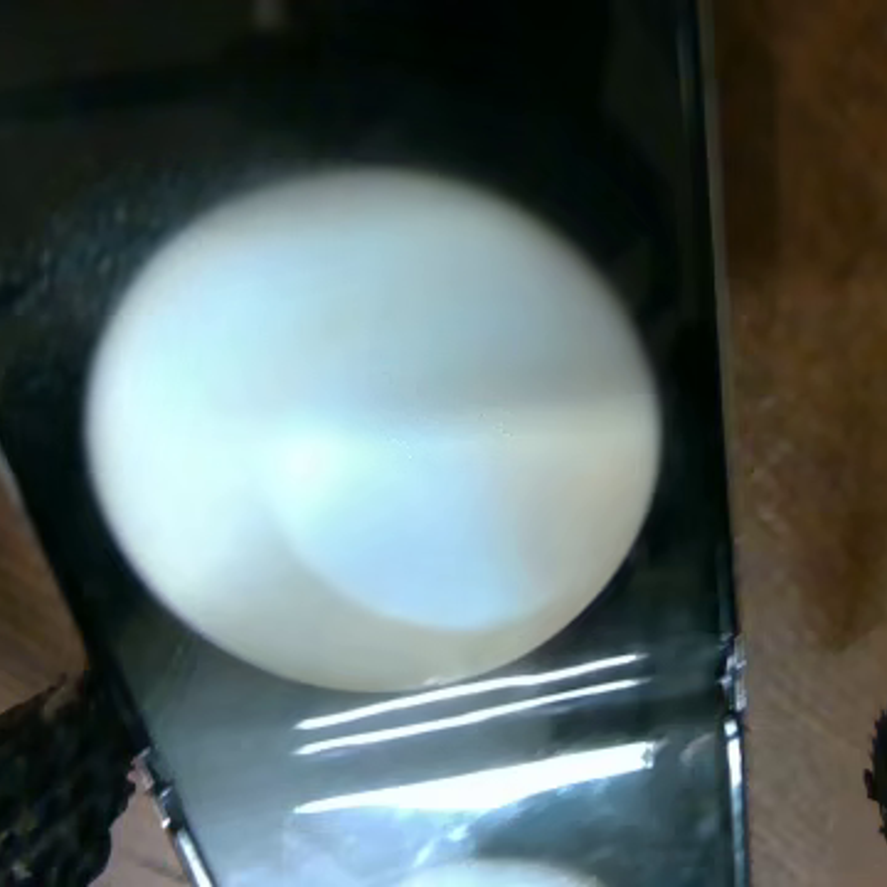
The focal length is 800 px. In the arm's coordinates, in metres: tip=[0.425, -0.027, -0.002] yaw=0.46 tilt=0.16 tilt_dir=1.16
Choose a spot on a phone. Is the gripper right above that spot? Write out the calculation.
Phone: pixel (55, 124)
Going straight down, the gripper lands at: (508, 722)
Offset right in the picture ≈ -0.041 m
Offset up in the picture ≈ 0.067 m
Picture right, in the arm's axes = (cos(yaw), sin(yaw)) = (cos(0.46), sin(0.46)) = (0.896, 0.444)
Picture up, in the arm's axes = (-sin(yaw), cos(yaw)) = (-0.444, 0.896)
Move = offset right × picture right + offset up × picture up = -0.041 × (0.896, 0.444) + 0.067 × (-0.444, 0.896) = (-0.066, 0.042) m
Target = tip + move = (0.425, -0.027) + (-0.066, 0.042) = (0.359, 0.015) m
Length of the move = √((-0.066)² + 0.042²) = 0.078 m
Lined up (within 0.02 m)? 0.078 ≥ 0.02, so no
